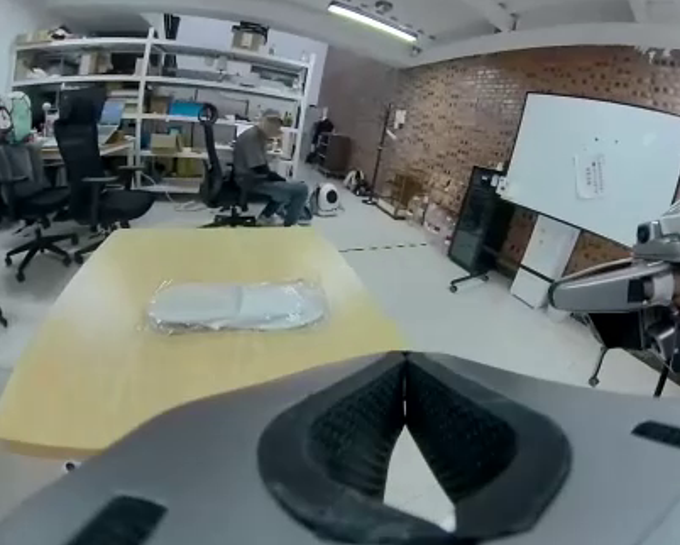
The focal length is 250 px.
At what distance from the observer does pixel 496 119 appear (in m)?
2.103

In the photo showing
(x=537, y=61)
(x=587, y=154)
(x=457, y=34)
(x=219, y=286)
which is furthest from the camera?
(x=457, y=34)

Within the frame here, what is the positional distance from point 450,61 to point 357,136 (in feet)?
9.066

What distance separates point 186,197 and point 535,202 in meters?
3.798

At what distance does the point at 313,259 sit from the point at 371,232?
2.373m

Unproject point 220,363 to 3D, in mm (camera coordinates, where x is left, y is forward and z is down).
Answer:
(164, 346, 125)

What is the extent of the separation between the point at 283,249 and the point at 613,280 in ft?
2.118

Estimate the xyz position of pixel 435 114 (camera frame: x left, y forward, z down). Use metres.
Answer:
(-1.272, 2.950, -2.212)

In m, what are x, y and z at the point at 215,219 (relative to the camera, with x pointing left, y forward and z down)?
(1.269, 2.515, -0.500)

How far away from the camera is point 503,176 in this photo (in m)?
1.550

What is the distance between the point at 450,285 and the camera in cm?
197.6

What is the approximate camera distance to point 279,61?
8.157ft

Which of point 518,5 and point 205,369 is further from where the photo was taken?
point 518,5

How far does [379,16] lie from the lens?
248.7 centimetres

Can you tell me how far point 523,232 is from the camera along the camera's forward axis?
206.9cm

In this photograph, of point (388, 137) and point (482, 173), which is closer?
point (482, 173)

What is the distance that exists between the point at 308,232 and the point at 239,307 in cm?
40.9

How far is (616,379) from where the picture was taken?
3.443ft

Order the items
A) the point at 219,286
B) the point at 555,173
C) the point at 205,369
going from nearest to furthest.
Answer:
1. the point at 205,369
2. the point at 219,286
3. the point at 555,173

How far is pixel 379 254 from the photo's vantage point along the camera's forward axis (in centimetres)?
243.7

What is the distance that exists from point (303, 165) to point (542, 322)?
256.27 inches

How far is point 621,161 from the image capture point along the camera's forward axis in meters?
0.843

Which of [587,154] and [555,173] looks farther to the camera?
[555,173]
